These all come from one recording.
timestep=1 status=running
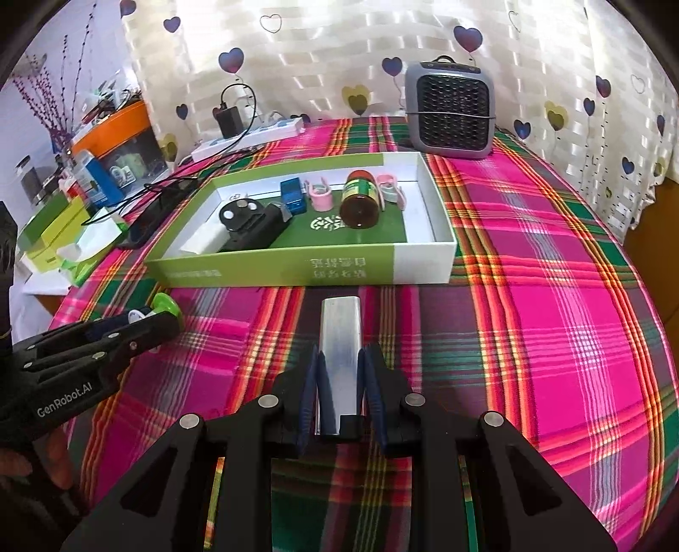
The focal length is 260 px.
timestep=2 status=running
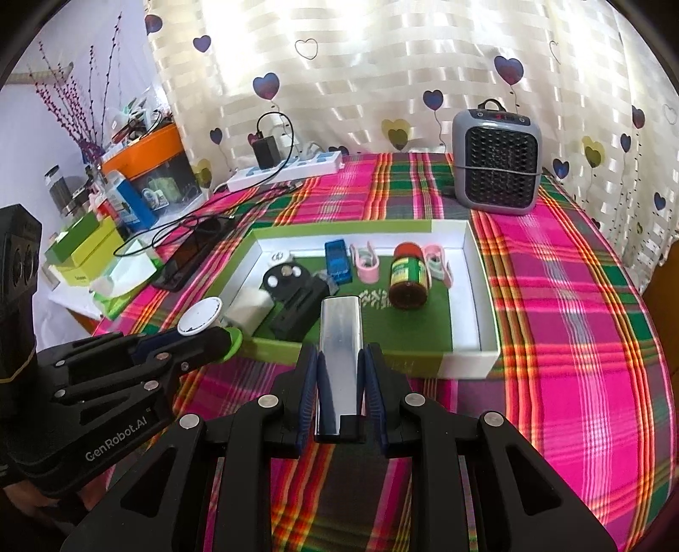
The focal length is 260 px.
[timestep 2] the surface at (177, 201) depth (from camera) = 53.3 cm
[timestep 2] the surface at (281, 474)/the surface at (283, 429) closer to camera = The surface at (283, 429)
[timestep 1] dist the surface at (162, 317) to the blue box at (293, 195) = 16.2 cm
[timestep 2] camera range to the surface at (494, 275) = 21.9 cm
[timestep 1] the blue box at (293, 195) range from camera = 23.8 cm
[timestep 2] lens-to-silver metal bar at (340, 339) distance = 12.5 cm
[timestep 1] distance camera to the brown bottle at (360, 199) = 19.2 cm
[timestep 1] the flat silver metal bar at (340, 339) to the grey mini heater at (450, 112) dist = 29.7 cm
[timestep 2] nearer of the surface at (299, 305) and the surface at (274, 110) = The surface at (299, 305)
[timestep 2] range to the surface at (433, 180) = 38.0 cm
